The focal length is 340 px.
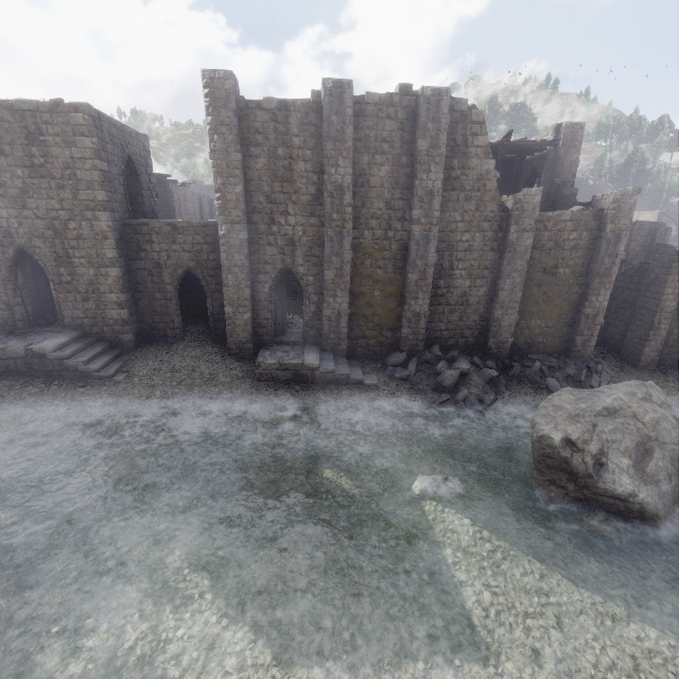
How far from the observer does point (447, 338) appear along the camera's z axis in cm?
1909

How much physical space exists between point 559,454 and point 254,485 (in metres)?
9.77

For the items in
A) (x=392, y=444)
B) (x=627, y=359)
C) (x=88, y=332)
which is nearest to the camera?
(x=392, y=444)

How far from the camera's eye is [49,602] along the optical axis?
304 inches

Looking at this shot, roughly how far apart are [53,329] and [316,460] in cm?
1476

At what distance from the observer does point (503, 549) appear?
985 cm

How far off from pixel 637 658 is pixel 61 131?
81.9 ft

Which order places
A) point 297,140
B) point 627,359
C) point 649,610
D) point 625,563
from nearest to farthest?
1. point 649,610
2. point 625,563
3. point 297,140
4. point 627,359

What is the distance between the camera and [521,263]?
57.7ft

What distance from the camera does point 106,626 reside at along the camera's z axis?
7336mm

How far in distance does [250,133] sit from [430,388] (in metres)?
14.5

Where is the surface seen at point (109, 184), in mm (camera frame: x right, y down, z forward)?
(-10524, -7121, 15555)

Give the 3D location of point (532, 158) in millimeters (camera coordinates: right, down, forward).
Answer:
(13205, -12405, 23281)

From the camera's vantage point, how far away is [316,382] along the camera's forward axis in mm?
16750

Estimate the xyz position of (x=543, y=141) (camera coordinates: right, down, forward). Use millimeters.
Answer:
(12116, -11738, 20141)

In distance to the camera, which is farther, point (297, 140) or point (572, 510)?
point (297, 140)

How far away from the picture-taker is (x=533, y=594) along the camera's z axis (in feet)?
28.4

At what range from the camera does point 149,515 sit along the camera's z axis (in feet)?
32.8

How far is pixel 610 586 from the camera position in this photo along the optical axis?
900cm

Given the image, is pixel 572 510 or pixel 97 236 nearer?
pixel 572 510

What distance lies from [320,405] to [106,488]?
27.0 ft

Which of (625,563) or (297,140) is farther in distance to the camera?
(297,140)

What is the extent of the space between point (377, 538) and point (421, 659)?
9.62 ft
